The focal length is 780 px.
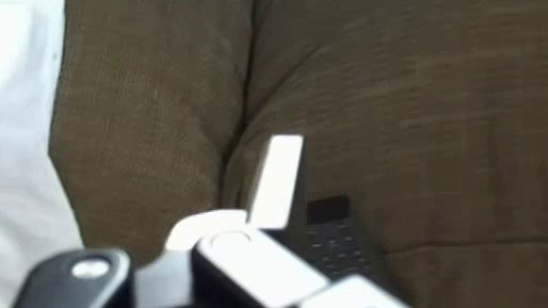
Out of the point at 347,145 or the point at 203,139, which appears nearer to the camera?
the point at 347,145

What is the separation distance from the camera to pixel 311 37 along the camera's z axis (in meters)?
0.63

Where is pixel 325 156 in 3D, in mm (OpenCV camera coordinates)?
(39, 1, 588)

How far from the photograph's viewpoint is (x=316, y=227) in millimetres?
559

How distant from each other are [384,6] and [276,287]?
521 mm

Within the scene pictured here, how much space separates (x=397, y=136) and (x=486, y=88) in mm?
74

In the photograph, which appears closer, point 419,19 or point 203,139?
point 419,19

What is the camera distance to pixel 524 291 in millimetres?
610

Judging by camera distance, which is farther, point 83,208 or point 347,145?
point 83,208

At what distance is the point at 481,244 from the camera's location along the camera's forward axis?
589 mm

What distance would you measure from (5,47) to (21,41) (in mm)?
13

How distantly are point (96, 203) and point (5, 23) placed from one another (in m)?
0.16

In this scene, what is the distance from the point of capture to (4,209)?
0.63m

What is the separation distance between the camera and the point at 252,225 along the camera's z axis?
0.13 m

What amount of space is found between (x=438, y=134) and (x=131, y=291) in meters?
0.47

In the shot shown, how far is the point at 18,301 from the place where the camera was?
0.351 feet

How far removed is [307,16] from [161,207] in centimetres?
19.2

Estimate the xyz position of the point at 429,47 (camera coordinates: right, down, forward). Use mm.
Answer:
(117, -80, 575)

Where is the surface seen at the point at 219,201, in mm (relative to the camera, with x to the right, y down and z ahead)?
(-43, 38, 646)

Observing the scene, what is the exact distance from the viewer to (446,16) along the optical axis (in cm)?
57.9

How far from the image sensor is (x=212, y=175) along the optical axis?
0.65 metres
